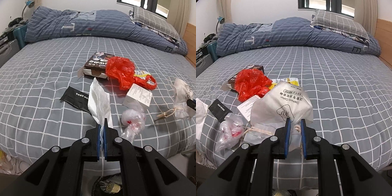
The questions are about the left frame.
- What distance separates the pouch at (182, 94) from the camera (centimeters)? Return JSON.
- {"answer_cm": 15.3}
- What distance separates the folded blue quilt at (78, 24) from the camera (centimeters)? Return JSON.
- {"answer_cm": 65.2}
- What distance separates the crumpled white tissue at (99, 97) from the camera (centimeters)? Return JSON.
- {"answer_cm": 14.7}
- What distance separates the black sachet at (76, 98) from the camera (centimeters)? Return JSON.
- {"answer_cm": 25.7}
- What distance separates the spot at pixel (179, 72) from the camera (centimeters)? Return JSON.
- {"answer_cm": 46.1}
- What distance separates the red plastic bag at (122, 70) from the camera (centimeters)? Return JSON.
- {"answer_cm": 28.1}
